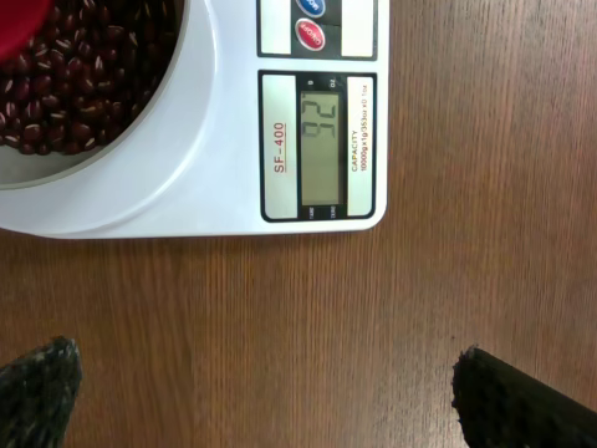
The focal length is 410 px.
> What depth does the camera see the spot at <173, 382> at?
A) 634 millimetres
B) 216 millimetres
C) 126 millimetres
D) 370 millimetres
B
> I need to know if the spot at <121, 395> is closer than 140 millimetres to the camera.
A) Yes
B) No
B
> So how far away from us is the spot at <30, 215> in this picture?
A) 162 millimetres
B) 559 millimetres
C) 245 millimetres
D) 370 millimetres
A
